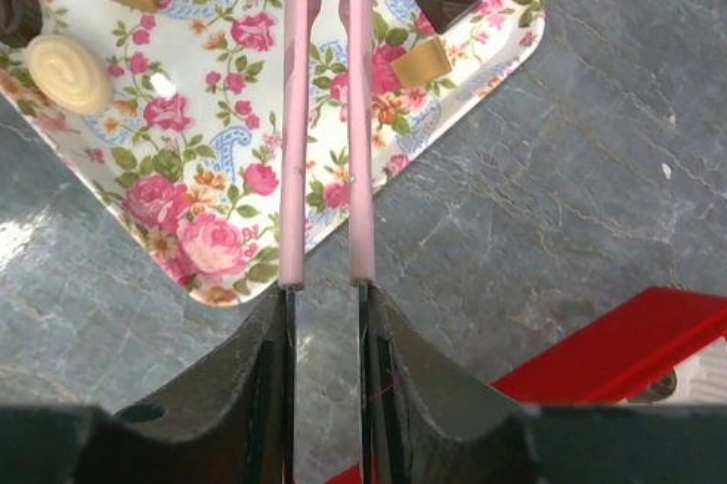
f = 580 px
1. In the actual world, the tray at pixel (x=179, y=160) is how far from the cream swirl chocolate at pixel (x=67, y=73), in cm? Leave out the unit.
5.7
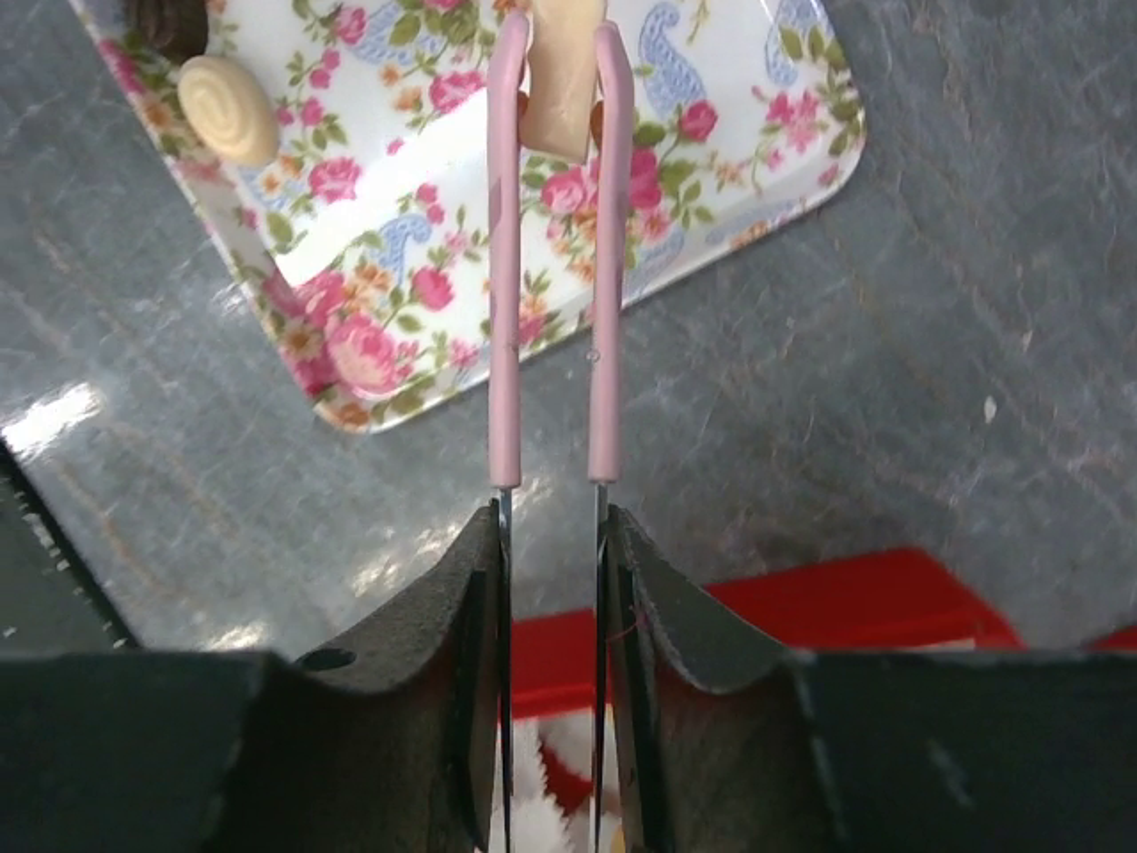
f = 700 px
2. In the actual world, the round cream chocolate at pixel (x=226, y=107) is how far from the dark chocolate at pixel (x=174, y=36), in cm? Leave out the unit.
2.9
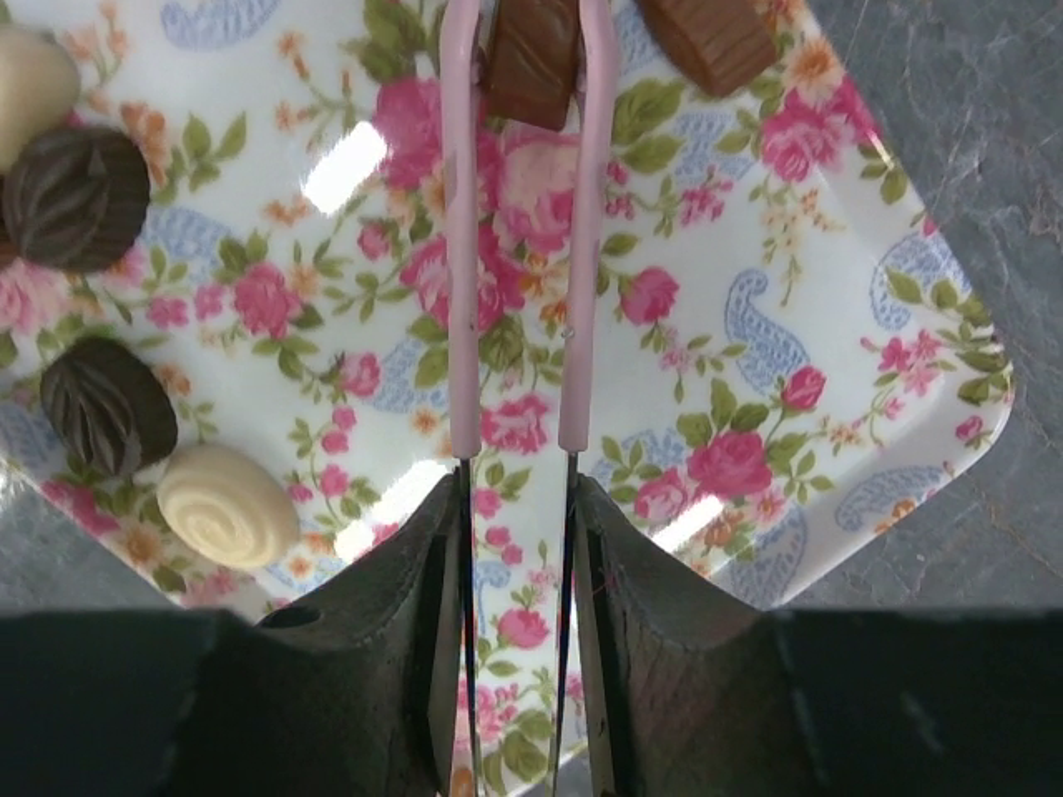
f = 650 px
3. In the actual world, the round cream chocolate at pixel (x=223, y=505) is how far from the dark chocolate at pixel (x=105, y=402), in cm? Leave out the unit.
3.7
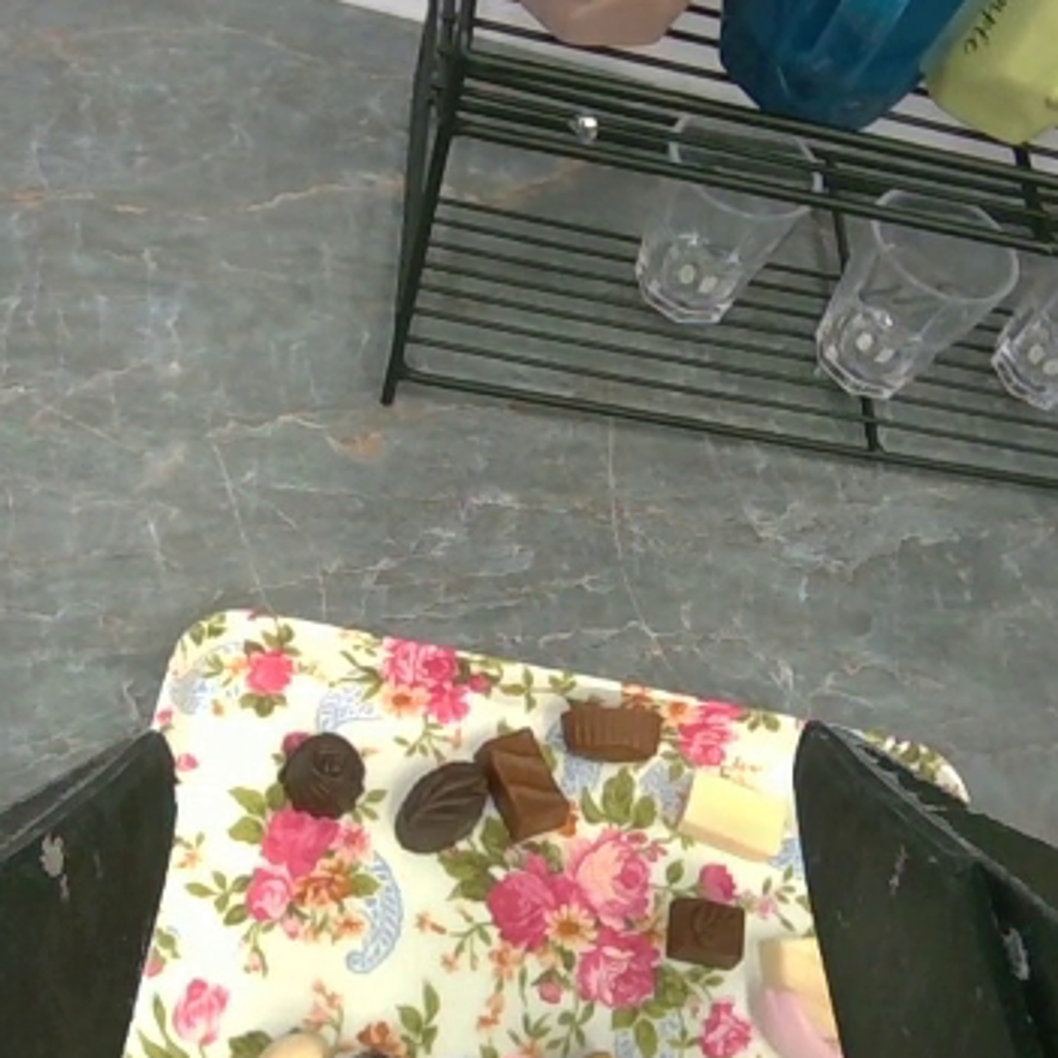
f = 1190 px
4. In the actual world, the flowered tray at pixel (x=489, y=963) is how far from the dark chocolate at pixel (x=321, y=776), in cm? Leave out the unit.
8.3
